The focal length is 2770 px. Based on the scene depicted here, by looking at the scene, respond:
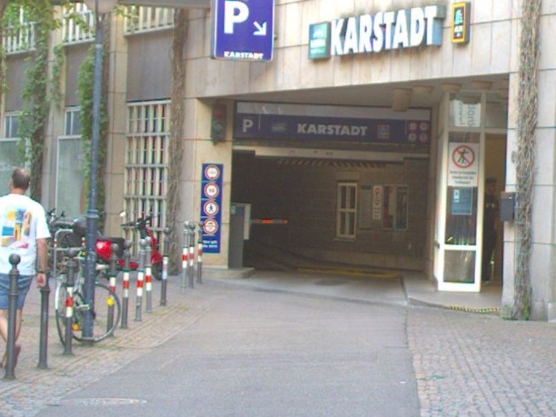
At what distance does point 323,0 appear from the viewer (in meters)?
45.1

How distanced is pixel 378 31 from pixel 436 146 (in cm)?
862

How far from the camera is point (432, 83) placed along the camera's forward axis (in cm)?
4242

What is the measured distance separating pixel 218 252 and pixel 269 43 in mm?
3534

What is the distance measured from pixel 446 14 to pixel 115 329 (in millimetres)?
11340

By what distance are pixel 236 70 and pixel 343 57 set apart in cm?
577

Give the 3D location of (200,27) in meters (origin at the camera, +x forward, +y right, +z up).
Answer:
(50.74, -1.42, 3.29)

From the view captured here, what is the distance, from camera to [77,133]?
6001cm

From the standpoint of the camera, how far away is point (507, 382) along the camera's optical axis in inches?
885

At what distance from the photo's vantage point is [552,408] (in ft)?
65.0

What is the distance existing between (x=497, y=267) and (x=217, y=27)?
1018cm

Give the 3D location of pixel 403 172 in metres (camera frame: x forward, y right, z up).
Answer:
(55.27, 2.51, 0.71)

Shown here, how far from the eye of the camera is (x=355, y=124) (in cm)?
5034

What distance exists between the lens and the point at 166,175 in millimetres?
54555

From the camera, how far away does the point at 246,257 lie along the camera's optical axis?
50.3 metres

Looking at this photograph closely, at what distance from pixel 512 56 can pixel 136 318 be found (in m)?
8.30

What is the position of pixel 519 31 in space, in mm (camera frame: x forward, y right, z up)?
(37496, 3269, 2382)

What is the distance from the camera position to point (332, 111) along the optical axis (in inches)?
1983
